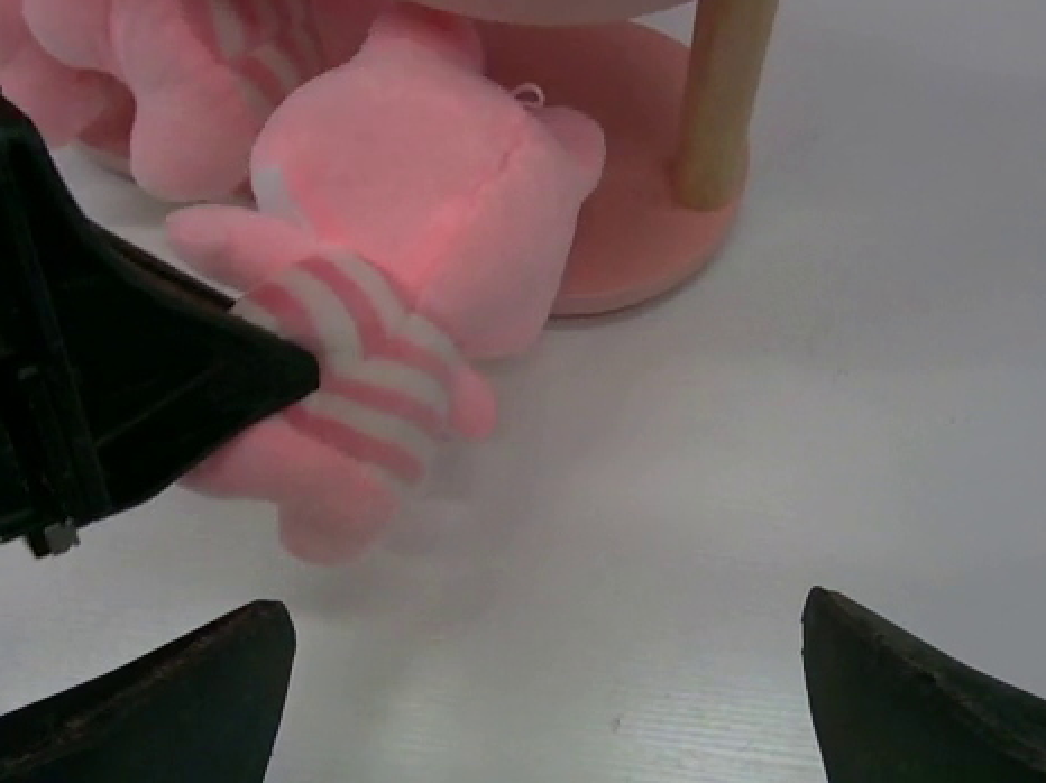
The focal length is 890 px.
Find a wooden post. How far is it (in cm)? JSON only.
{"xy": [737, 14], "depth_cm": 32.4}
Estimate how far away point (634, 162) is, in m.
0.432
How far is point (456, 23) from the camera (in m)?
0.301
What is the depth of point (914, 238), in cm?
45.4
